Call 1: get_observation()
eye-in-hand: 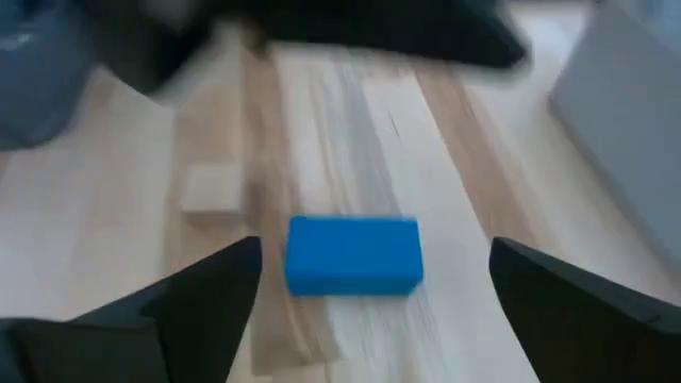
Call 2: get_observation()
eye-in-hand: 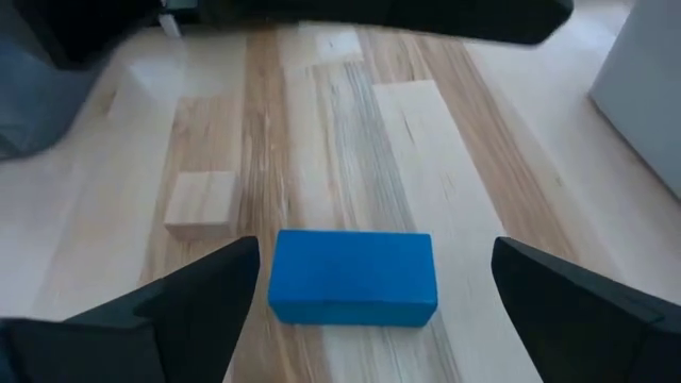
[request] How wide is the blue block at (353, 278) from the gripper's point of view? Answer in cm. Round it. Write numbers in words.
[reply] four centimetres
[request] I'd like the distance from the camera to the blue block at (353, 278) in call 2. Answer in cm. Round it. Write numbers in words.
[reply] twelve centimetres
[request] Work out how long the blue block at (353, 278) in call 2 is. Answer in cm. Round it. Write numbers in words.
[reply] six centimetres
